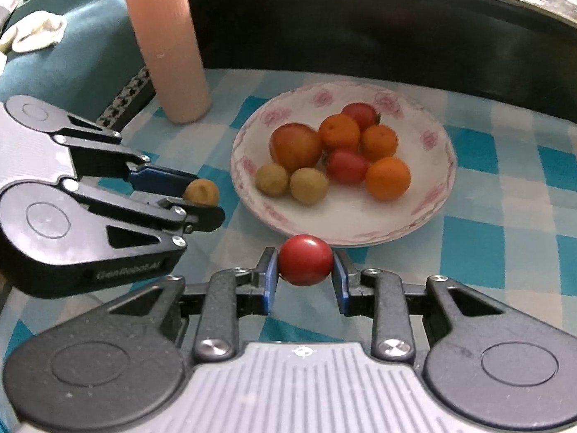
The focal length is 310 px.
Q1. how far away is the tan longan from the camera in this shot
Reply in plain English.
A1. It's about 178 millimeters away.

Q2. how far is it the tan longan at column 201, row 192 to the white floral plate at column 431, row 209
Reply in plain English.
A2. Just about 147 millimeters.

Q3. How far into the scene is the white floral plate, counting from the camera? Reply in plain English.
A3. Roughly 192 millimeters.

Q4. What gripper opening do I need for the larger orange-red fruit? Reply in plain English.
A4. 41 millimeters or so.

Q5. Give me the depth of the small red tomato. Reply in plain English.
A5. It's roughly 125 millimeters from the lens.

Q6. The small red tomato at column 306, row 259 and the tall peach ribbed cylinder at column 168, row 38: distance? Reply in plain English.
A6. Estimated: 232 millimeters.

